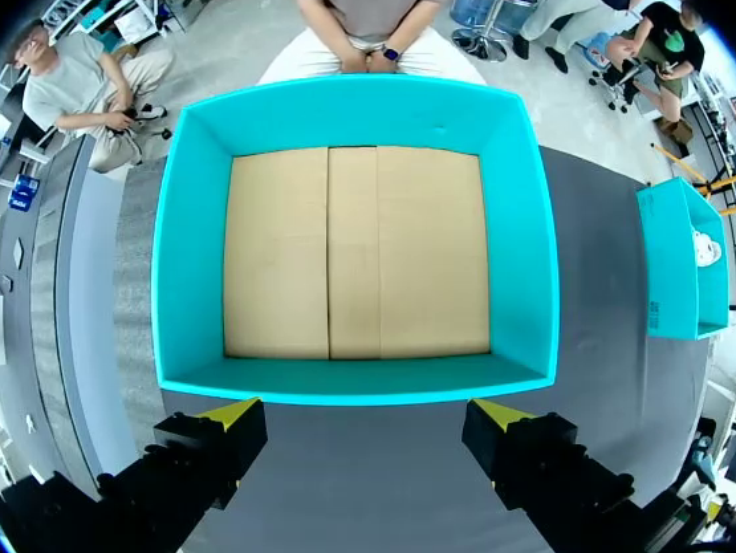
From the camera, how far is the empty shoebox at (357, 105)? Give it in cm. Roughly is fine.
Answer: Around 27 cm.
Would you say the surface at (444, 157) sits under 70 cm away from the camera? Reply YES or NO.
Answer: YES.
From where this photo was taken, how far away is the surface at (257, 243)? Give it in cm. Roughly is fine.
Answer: Around 34 cm.
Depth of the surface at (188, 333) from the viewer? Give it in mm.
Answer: Around 254 mm.
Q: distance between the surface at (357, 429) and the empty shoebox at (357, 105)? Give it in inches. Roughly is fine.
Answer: Around 16 in.
